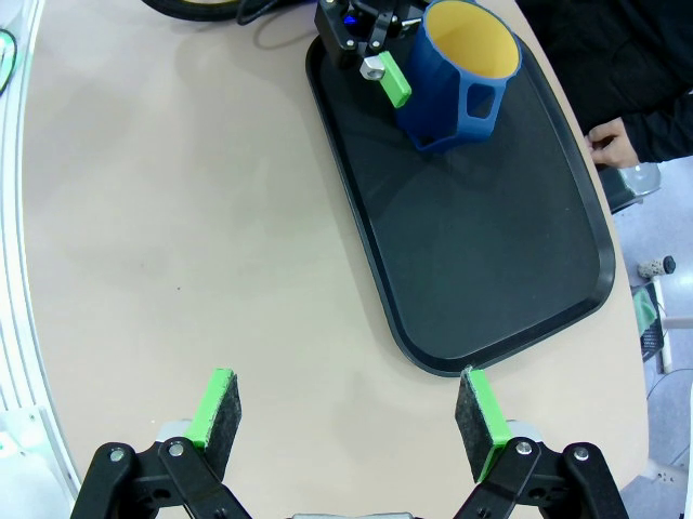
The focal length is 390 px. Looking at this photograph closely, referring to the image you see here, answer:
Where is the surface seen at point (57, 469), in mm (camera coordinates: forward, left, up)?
(254, 268, -185)

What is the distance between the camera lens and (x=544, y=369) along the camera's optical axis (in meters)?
0.340

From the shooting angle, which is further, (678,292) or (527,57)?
(678,292)

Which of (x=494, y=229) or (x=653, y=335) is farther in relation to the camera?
(x=653, y=335)

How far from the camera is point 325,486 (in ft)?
0.968

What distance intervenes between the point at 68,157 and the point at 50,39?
179 mm

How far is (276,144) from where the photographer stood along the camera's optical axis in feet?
1.061

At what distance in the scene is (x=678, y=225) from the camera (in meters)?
1.462

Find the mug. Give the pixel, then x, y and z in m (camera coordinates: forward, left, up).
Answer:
(461, 77), at (0.229, -0.075, 0.126)

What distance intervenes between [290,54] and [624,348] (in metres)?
0.475

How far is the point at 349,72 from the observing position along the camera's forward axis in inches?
13.38

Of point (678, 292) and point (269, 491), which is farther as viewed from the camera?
point (678, 292)

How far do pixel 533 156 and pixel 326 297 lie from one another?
0.837 ft

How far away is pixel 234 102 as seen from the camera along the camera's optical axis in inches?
12.67

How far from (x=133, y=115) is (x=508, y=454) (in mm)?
375

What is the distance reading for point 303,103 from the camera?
33.2cm

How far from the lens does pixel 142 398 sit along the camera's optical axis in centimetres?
27.9

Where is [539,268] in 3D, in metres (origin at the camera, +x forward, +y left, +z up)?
(0.348, -0.185, 0.001)
